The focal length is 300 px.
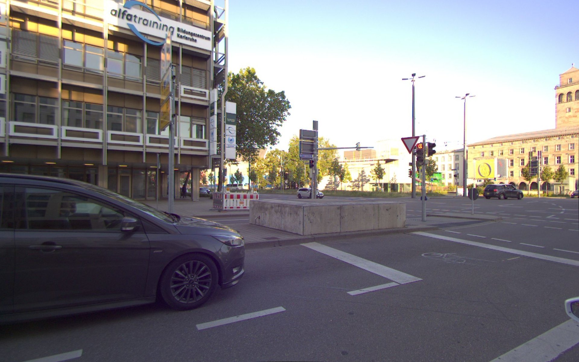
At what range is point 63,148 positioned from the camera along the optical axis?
20351 mm

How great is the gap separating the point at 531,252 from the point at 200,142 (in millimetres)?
23660

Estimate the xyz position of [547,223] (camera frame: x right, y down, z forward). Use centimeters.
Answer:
(963, 145, 1117)

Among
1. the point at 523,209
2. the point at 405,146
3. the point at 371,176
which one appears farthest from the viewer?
the point at 371,176

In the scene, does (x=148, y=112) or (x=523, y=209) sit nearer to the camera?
(x=523, y=209)

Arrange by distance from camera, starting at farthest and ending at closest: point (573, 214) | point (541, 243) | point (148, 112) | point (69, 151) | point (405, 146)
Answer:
point (148, 112), point (69, 151), point (573, 214), point (405, 146), point (541, 243)

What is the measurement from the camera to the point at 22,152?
19.2m

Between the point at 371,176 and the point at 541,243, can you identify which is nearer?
the point at 541,243

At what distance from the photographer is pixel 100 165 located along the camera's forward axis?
2403 centimetres

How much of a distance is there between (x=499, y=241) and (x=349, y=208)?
12.8 feet

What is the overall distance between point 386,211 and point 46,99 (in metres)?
24.4

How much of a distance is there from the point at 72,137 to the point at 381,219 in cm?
2154

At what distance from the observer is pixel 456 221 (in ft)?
37.2

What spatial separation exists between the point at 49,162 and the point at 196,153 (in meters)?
12.6

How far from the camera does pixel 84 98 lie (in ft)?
68.9

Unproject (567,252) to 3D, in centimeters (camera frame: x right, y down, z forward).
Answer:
(604, 146, 649)

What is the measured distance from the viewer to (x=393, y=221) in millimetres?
9288

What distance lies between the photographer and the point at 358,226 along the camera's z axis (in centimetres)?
859

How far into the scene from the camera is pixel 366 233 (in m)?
8.33

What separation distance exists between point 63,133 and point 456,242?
78.3 ft

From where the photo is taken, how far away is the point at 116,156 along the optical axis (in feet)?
72.5

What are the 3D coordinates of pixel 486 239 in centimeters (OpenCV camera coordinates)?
(520, 143, 793)

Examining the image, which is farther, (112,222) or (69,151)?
(69,151)
